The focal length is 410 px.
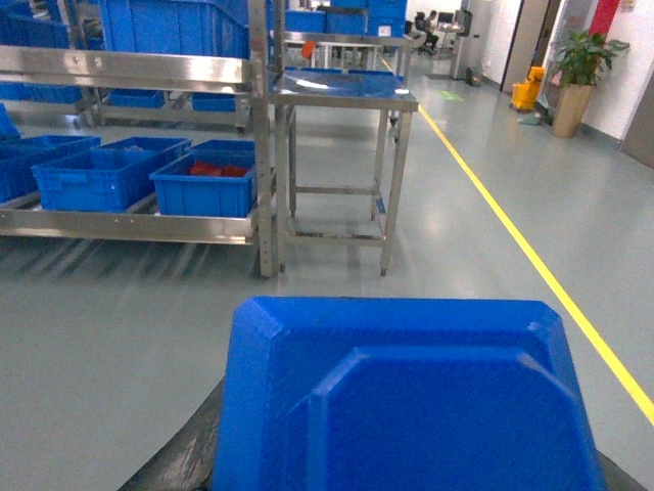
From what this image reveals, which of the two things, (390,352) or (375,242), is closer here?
(390,352)

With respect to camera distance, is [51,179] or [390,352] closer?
[390,352]

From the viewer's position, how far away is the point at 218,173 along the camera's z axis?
1827 mm

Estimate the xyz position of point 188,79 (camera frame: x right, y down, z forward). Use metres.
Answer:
(-0.455, -0.544, 1.265)

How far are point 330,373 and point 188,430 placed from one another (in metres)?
0.033

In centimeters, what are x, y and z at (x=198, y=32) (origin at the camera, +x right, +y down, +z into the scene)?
(-40.9, -66.5, 122.0)

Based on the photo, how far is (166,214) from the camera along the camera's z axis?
1.554 m

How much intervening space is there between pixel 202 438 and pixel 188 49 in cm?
140.5

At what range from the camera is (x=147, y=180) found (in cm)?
175.4

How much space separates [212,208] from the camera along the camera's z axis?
155.0 cm

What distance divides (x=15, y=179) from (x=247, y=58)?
102.9 cm

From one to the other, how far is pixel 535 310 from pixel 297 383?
0.135 ft

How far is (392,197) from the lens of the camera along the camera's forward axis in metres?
1.720

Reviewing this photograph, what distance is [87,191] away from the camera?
153.8 cm

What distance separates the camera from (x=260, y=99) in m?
1.425

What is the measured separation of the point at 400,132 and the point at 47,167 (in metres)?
1.325

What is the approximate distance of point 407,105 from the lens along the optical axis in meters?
1.511

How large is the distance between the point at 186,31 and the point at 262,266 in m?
0.934

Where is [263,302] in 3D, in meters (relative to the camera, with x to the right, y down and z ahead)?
(-0.013, 0.008, 0.075)

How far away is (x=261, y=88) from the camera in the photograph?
4.628 feet
